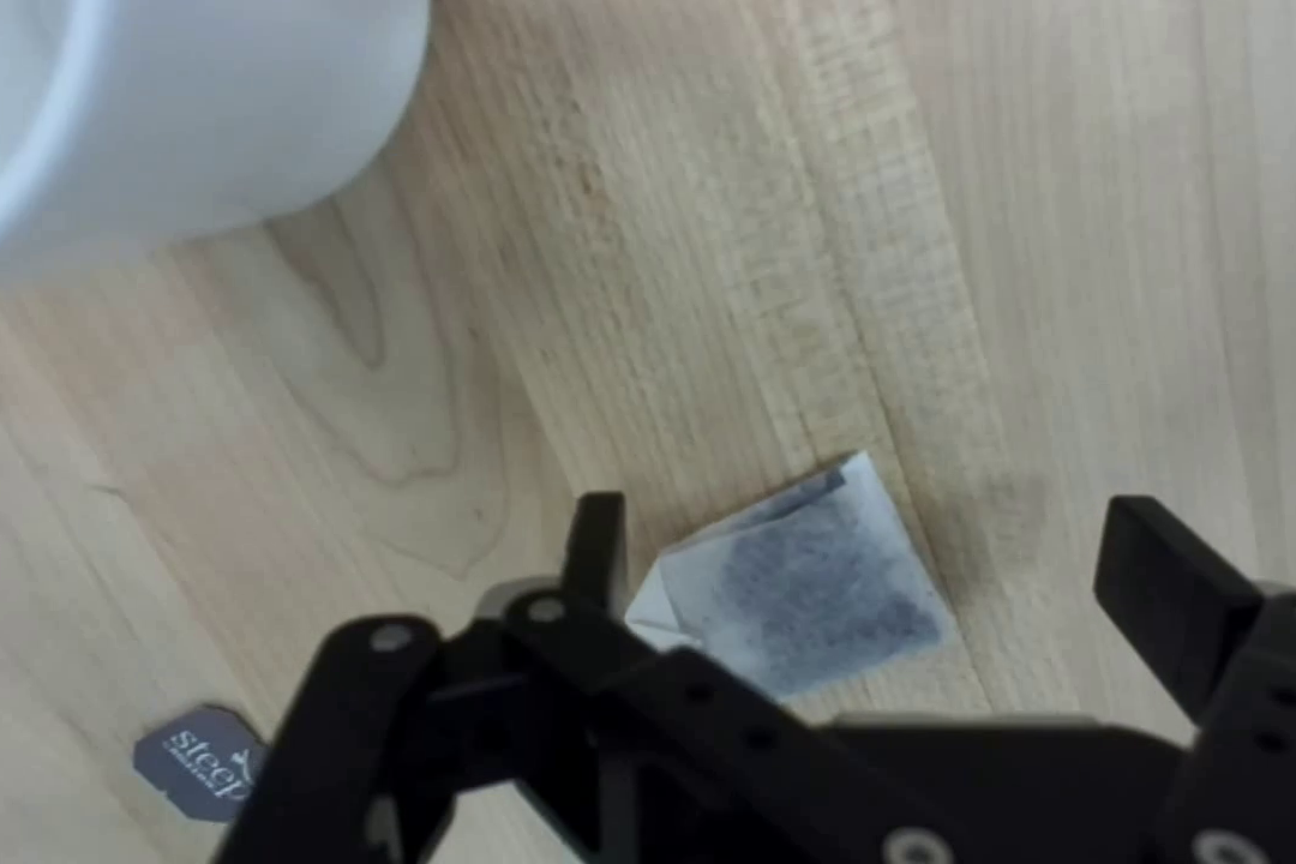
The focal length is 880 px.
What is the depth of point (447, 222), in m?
0.16
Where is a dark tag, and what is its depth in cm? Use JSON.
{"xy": [202, 762], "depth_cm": 19.6}
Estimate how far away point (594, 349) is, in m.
0.17
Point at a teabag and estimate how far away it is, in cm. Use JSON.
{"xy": [821, 588], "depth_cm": 17.1}
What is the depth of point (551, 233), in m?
0.16
